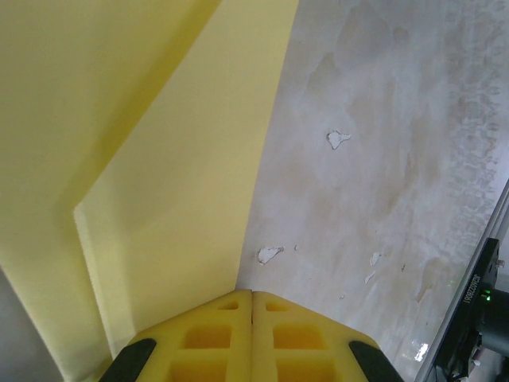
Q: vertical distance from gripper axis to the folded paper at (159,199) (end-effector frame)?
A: Estimate: 0.042 m up.
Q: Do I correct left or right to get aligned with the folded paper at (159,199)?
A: Left, as far as I can tell.
